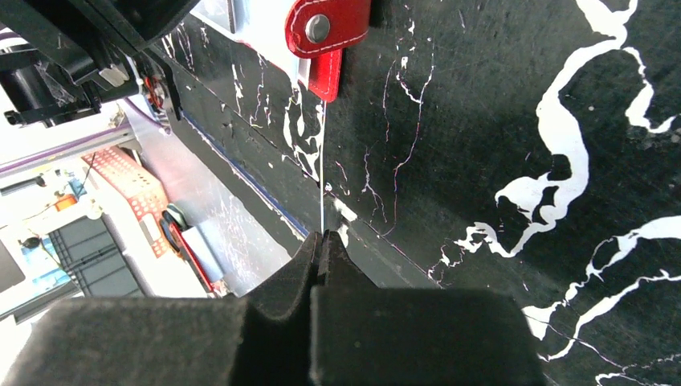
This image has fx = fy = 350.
* **depth to the spot at (643,41):** 8.5 centimeters.
* **proximity winner the spot at (303,173) vs the spot at (94,17):** The spot at (94,17).
* **the spot at (307,258) distance from lens:** 10.7 centimeters.
* **the spot at (643,41) to the spot at (307,258) dist:** 10.5 centimeters.
* **closer: the spot at (254,55) or the spot at (384,185):** The spot at (384,185).
* **viewer distance to the spot at (341,144):** 19.9 centimeters.
* **line length the spot at (341,144) to the spot at (254,55):** 8.9 centimeters.
